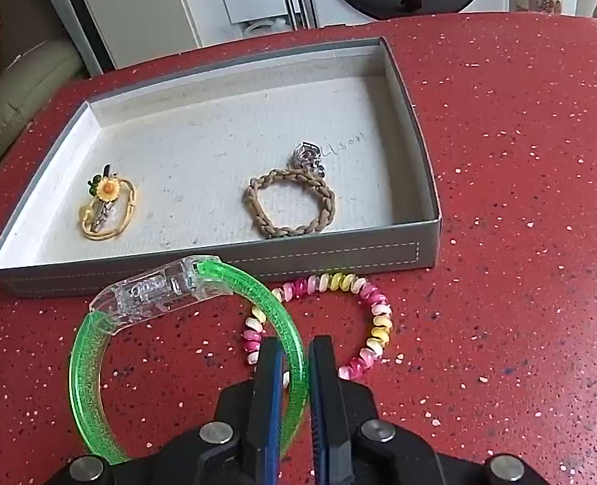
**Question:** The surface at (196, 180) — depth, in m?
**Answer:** Around 0.29 m.

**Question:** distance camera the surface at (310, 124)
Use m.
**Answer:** Around 0.31 m.

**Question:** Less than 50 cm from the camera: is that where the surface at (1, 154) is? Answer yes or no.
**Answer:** No.

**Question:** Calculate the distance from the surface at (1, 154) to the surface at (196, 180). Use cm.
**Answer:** Around 84 cm.

